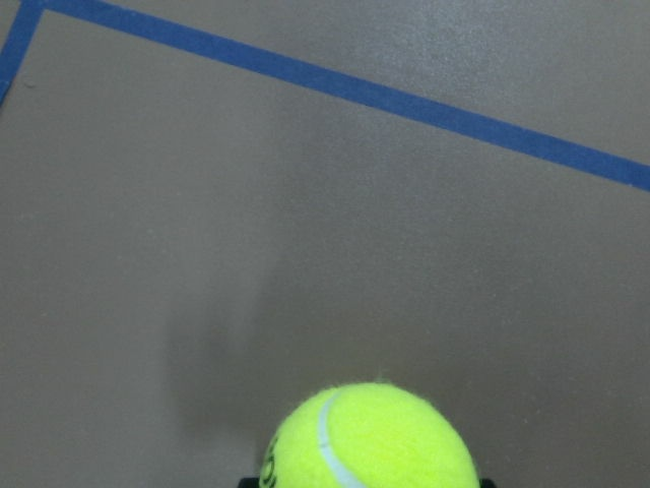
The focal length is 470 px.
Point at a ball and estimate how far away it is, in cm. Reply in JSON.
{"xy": [360, 434], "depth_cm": 12.8}
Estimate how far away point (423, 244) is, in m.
0.188
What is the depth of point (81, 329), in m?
0.184
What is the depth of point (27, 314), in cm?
18.4
